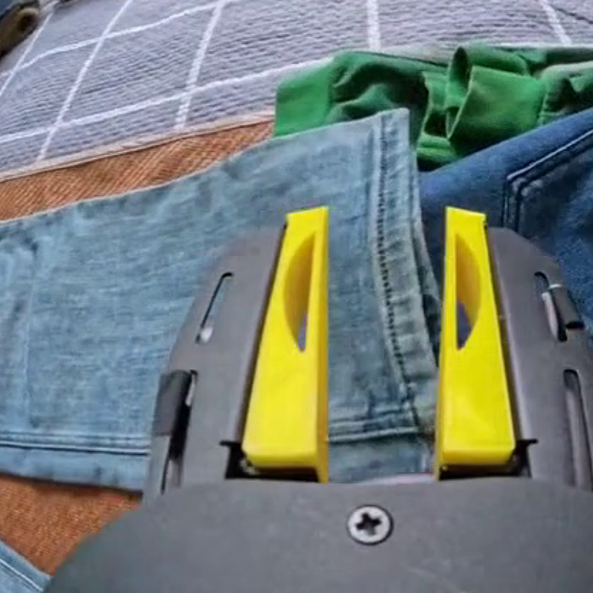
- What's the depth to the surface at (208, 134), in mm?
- approx. 469mm
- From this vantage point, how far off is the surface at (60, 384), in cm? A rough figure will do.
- approx. 42cm
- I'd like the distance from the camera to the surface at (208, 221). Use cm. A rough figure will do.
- approx. 40cm
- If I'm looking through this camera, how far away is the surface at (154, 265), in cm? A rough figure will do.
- approx. 43cm
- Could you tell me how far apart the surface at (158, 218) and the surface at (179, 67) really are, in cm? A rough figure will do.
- approx. 27cm
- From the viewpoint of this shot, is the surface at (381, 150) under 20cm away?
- no
